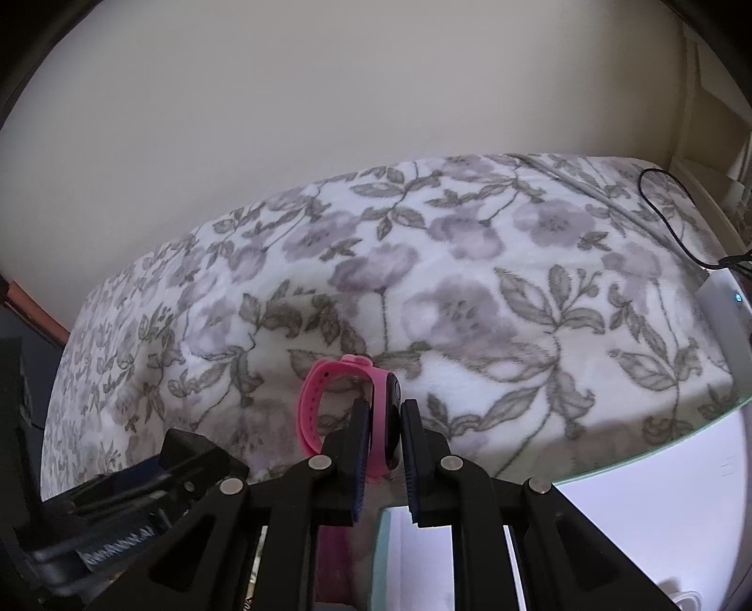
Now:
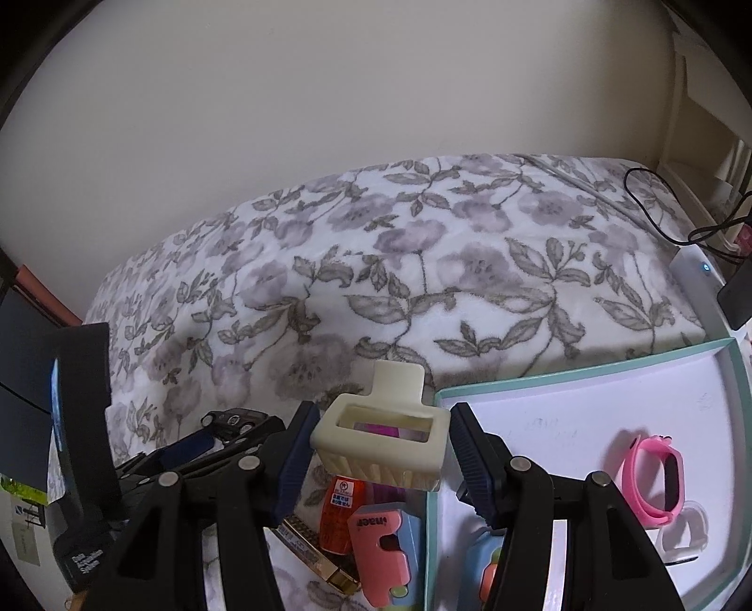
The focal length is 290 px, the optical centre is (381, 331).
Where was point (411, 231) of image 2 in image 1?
[375, 261]
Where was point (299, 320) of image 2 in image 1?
[242, 378]
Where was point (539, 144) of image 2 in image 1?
[538, 141]
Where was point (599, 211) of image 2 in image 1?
[613, 225]
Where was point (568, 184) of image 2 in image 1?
[574, 190]
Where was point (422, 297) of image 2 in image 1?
[380, 359]
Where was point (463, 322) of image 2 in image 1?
[431, 395]
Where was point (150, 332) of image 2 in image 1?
[116, 368]
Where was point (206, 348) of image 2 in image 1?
[158, 399]
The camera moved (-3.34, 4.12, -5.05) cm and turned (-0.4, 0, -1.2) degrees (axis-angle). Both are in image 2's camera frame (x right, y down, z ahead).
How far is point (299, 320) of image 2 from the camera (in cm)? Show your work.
Same point in image 1: (242, 378)
Lens distortion: too large to triangulate
Depth ≈ 24.9 cm
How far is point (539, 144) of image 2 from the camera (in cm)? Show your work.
Same point in image 1: (538, 141)
Lens distortion: too large to triangulate
Depth ≈ 31.0 cm
